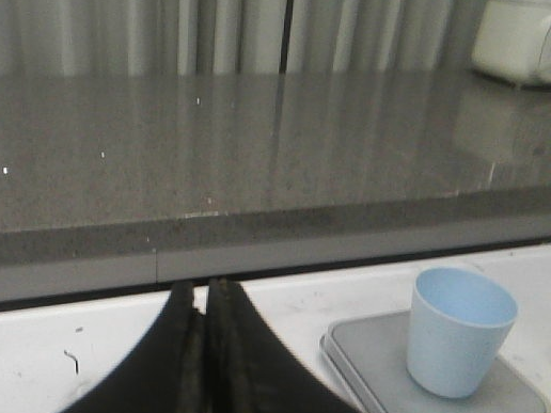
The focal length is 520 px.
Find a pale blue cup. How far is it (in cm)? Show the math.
Location: (445, 356)
Endpoints: (422, 386), (478, 274)
Size in pixels = sqrt((478 - 422)^2 + (386 - 274)^2) = 125 px
True size: about 10.3 cm
Depth = focal length * true size / size in pixels = 520 * 10.3 / 125 = 42.8 cm
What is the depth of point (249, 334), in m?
0.095
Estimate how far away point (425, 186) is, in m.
0.659
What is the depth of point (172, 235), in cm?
57.1
